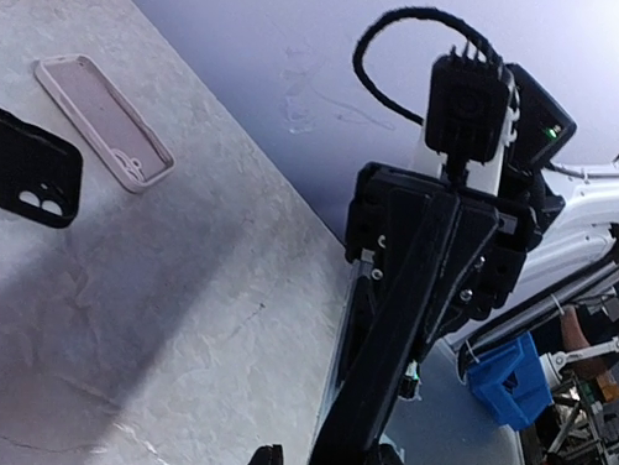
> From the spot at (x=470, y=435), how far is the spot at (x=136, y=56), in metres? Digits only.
0.70
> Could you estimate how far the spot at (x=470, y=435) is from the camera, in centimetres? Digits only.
59
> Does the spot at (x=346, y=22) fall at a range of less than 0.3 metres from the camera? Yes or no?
No.
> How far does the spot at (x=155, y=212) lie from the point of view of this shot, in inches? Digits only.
14
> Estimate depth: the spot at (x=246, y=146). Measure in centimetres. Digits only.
55
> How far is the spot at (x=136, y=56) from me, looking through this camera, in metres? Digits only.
0.46
